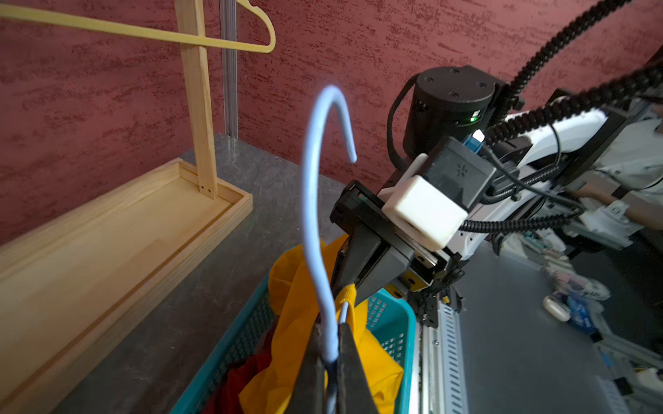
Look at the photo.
how far away is the red shirt seen at <247, 375> from the camera in this shot
Answer in a sentence.

The depth is 280 mm.

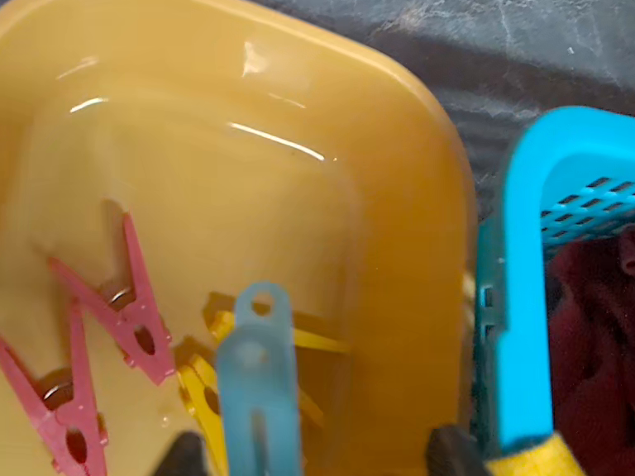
how far away is the spot at pixel <291, 90> from the camera in this shot
Answer in a sentence.

The depth is 203 mm.

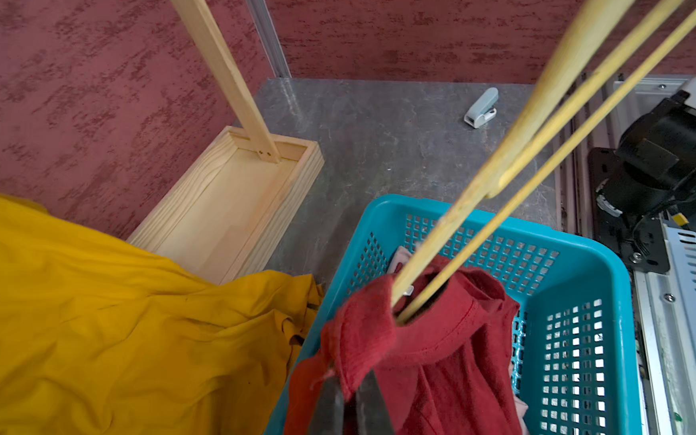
how far away is the spot at pixel <375, 1> from the camera in this shot
Answer in a sentence.

The depth is 592 mm.

